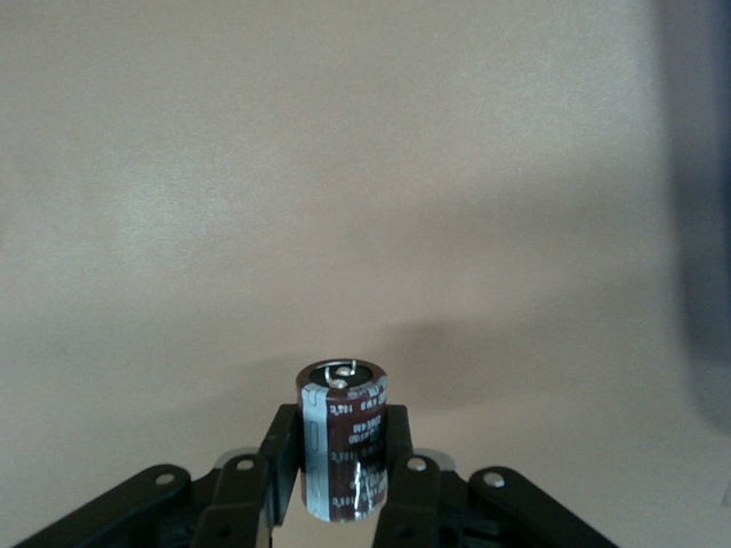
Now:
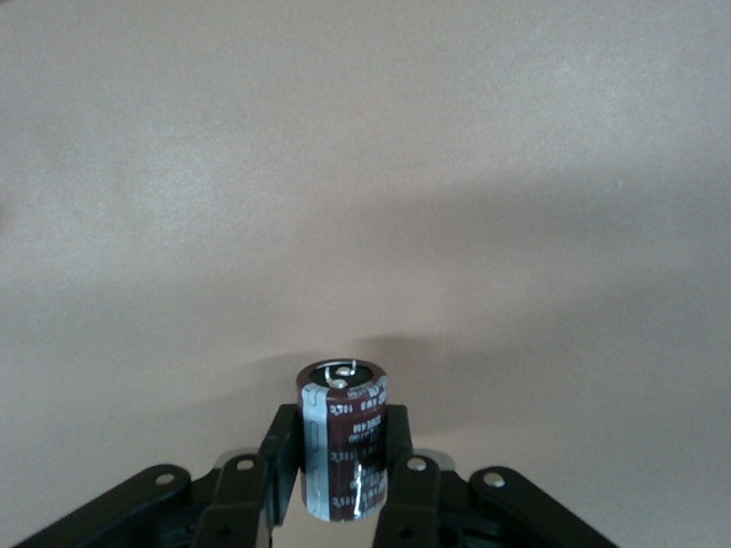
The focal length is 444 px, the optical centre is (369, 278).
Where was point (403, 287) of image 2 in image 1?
[341, 275]
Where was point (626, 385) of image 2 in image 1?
[551, 352]
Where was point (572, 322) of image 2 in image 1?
[496, 298]
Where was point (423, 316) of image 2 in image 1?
[361, 300]
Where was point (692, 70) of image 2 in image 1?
[579, 68]
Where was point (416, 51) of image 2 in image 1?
[335, 69]
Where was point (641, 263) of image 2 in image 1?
[552, 241]
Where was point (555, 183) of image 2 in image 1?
[468, 174]
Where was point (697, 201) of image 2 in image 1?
[597, 183]
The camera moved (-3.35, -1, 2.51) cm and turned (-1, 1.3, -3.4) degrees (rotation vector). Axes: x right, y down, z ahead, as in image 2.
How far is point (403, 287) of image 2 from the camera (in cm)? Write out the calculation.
In image 1: (341, 275)
Lens distortion: small
With the camera's turn undone = (341, 275) rotated by (1, -1.3, 3.4) degrees = (331, 265)
Parallax in x = 331 - 403 = -72 px
Pixels from centre = 331 - 369 = -38 px
Depth = (focal length × move right - pixels from centre × move ahead) / parallax = (444 × (-3.35) - (-38) × 2.51) / (-72) = (-1487.4 - (-95.38)) / (-72) = -1392.02 / (-72) = 19.3 cm
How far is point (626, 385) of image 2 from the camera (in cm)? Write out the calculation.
In image 1: (551, 352)
Lens distortion: small
With the camera's turn undone = (551, 352) rotated by (1, -1.3, 3.4) degrees = (534, 354)
Parallax in x = 534 - 626 = -92 px
Pixels from centre = 534 - 369 = 165 px
Depth = (focal length × move right - pixels from centre × move ahead) / parallax = (444 × (-3.35) - 165 × 2.51) / (-92) = (-1487.4 - 414.15) / (-92) = -1901.55 / (-92) = 20.7 cm
